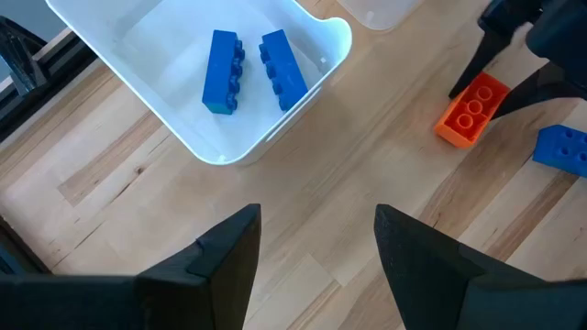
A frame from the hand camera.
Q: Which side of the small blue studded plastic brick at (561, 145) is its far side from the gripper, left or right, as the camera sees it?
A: right
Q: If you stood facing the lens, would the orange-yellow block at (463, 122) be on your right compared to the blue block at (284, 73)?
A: no
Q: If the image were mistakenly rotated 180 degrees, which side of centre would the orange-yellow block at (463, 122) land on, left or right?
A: left
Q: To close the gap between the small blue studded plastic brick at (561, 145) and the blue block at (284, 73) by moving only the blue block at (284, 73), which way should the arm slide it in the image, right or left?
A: right
